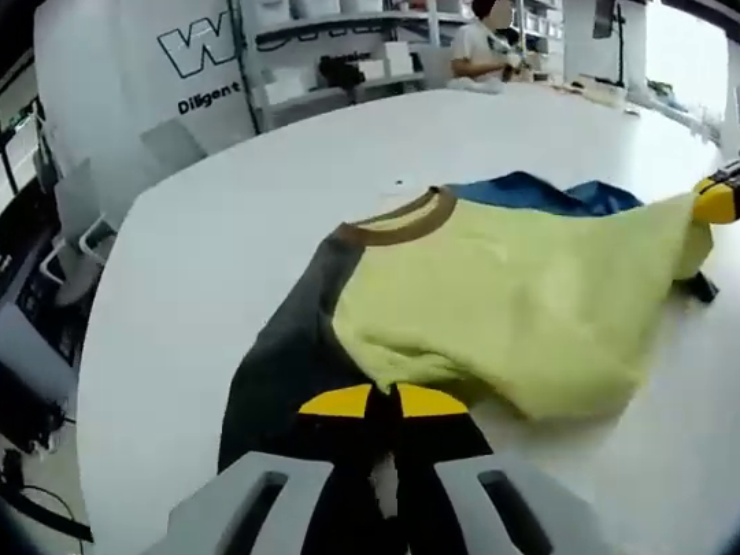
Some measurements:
Answer this for the image: the surface at (214,87) closer to the camera than the surface at (443,280)?
A: No B: Yes
A

Measured from the camera, is the surface at (503,126) farther than the surface at (421,23)?
A: No B: Yes
A

Under 12 cm from the camera, the surface at (161,314)?
A: No B: Yes
A

Give me the range from the camera to the surface at (170,113).
A: 110.5 cm B: 156.4 cm C: 221.4 cm
B

distance camera the surface at (221,446)
A: 24.3 cm B: 14.6 cm C: 8.8 cm
B

Measure how far the surface at (443,280) and the surface at (221,446) are from each other.
A: 20.4 cm B: 40.8 cm C: 10.2 cm
A

How far does the surface at (503,126) sit from the surface at (214,87)?
A: 147.7 cm B: 222.3 cm
B

